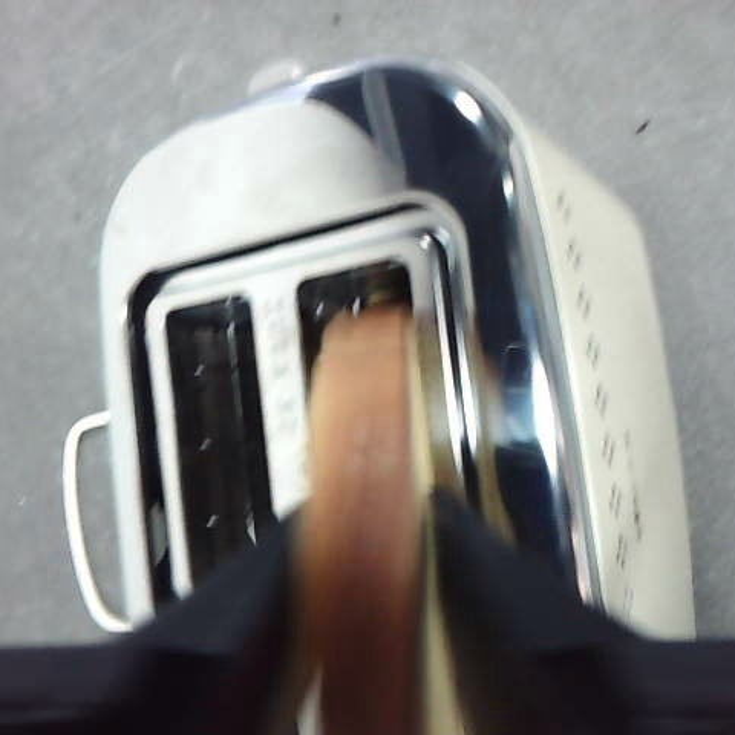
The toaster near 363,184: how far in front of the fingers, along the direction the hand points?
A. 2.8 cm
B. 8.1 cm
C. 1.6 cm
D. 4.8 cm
B.

